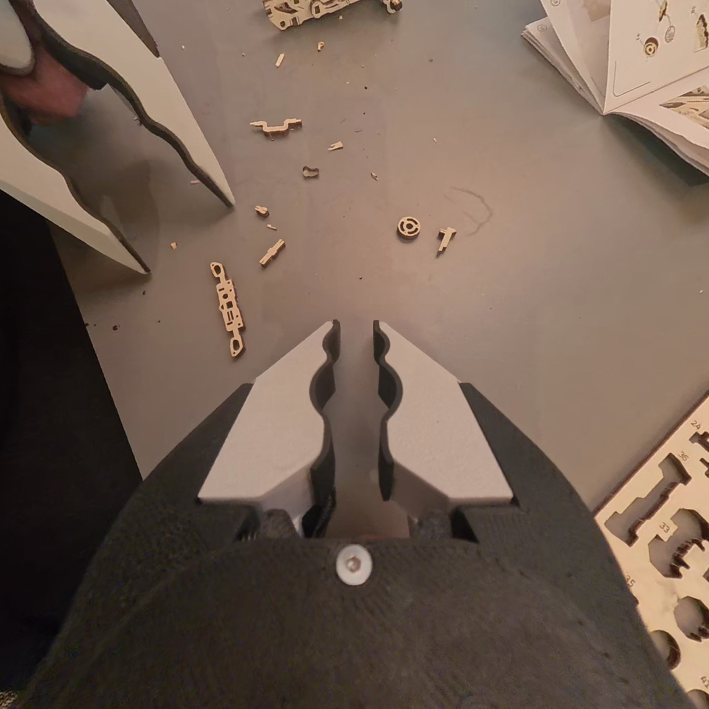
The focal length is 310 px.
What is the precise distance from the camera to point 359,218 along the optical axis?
0.178 metres

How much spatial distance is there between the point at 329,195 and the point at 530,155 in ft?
0.413

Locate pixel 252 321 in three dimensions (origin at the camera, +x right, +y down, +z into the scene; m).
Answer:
(-0.055, -0.018, 0.164)

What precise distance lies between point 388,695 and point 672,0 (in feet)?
1.103

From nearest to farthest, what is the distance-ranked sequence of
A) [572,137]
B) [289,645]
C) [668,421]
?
[289,645]
[668,421]
[572,137]

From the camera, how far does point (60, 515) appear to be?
0.543ft

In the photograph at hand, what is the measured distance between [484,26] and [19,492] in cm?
40.9

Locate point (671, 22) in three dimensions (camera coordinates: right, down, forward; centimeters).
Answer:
(19.0, -19.9, 18.0)

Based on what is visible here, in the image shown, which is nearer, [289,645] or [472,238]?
[289,645]

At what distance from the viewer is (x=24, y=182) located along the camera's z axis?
0.129m

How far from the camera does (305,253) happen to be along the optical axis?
17.3 centimetres

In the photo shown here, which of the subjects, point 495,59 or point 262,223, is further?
point 495,59

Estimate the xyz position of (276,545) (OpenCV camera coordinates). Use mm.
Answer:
(-13, 32, 52)

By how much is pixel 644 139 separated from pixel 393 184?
159 millimetres

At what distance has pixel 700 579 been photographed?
123mm

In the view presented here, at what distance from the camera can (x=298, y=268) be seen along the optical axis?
0.171m

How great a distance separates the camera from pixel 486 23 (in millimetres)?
218

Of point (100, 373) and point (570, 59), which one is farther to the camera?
point (570, 59)

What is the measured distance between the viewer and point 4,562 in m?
0.160

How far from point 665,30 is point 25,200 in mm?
356

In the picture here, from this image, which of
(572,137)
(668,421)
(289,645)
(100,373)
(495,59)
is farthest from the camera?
(495,59)

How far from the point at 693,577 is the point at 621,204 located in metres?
0.184

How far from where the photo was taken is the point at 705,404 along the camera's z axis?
141 mm
